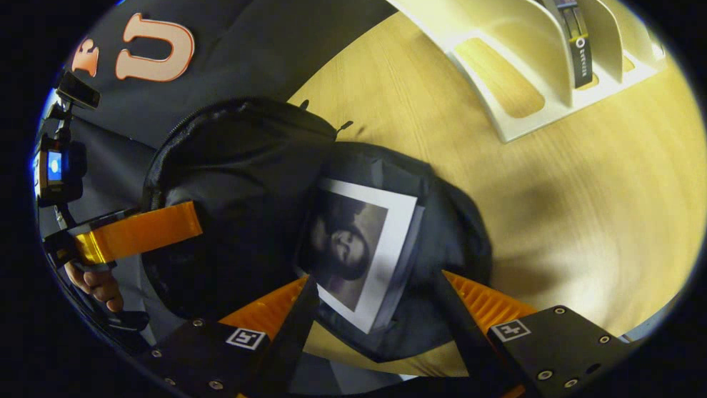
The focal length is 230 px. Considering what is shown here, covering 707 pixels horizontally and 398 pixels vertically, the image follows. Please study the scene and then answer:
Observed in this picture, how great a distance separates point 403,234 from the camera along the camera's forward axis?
19.7cm

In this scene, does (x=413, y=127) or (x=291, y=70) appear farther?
(x=291, y=70)

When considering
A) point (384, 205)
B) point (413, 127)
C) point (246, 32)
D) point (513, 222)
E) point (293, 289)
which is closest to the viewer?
point (293, 289)

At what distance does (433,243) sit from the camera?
18.4 centimetres

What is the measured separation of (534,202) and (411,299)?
0.147 metres

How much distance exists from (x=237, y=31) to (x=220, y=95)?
27.7 centimetres

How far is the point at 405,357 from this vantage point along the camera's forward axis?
0.591 ft

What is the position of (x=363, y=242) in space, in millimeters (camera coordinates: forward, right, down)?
(230, 9, 50)

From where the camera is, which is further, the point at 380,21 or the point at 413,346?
the point at 380,21

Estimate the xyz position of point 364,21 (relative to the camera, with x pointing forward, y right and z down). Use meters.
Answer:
(0.412, 0.017, -0.505)

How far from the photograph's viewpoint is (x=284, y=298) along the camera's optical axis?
117mm

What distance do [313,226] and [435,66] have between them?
30.6 centimetres

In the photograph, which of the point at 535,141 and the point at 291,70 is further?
the point at 291,70

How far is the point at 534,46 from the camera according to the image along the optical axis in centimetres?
14.8

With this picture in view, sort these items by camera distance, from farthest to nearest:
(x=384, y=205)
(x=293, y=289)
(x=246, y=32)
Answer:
(x=246, y=32)
(x=384, y=205)
(x=293, y=289)

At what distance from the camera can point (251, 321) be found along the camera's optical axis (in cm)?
8.9

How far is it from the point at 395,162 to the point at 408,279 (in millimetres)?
139

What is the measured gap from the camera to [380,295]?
20.1 cm

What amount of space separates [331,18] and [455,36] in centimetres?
34.4

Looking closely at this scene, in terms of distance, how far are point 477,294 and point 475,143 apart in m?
0.167

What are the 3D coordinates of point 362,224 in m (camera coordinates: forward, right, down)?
(0.236, 0.009, 0.030)

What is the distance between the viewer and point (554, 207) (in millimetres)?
132

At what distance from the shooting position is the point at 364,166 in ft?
0.875
